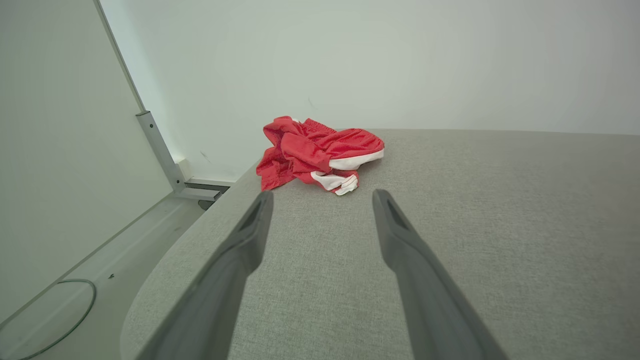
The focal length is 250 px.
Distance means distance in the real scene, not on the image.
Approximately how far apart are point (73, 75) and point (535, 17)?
3.730 feet

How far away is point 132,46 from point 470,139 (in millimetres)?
1020

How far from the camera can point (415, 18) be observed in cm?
55.5

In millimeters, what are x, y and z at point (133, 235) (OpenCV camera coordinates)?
(-713, 172, 909)

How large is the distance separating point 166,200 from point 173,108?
1.240 feet

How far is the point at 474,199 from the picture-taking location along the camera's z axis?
11.32 inches

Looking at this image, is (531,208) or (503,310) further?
(531,208)

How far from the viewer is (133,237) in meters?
0.909

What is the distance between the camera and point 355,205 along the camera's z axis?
1.019 ft

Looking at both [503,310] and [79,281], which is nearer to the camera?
[503,310]

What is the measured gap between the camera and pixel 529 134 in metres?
0.422

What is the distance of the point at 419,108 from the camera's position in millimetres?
652

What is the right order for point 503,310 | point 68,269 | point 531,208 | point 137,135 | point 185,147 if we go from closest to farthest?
point 503,310
point 531,208
point 68,269
point 137,135
point 185,147

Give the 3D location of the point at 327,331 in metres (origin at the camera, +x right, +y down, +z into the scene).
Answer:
(0.006, 0.117, 0.200)

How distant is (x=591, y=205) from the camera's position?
0.836 ft

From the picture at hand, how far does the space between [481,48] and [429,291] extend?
68.5 centimetres

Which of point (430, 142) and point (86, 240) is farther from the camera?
point (86, 240)

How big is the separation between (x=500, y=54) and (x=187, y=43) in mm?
862

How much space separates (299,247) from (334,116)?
1.779 feet

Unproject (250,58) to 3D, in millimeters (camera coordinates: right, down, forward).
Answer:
(-207, -388, 711)

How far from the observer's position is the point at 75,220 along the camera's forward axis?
26.25 inches

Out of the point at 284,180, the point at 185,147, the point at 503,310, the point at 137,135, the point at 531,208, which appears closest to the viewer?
the point at 503,310

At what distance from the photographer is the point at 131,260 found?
860 millimetres
